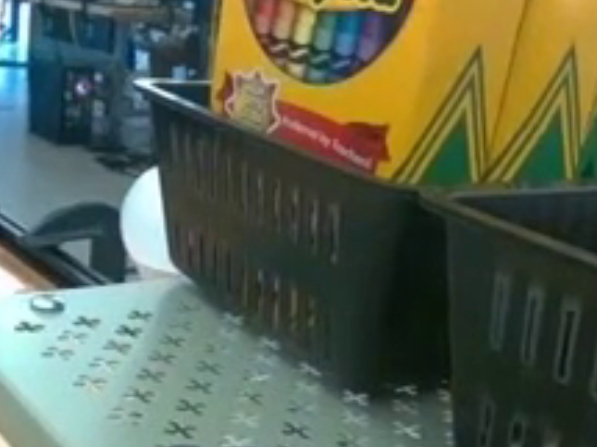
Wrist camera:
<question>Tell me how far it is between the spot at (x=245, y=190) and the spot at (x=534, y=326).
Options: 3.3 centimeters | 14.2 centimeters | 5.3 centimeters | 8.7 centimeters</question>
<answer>8.7 centimeters</answer>
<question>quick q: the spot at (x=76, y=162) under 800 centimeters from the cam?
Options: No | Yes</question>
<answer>Yes</answer>
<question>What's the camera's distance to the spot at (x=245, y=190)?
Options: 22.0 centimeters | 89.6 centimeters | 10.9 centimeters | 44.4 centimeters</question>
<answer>22.0 centimeters</answer>
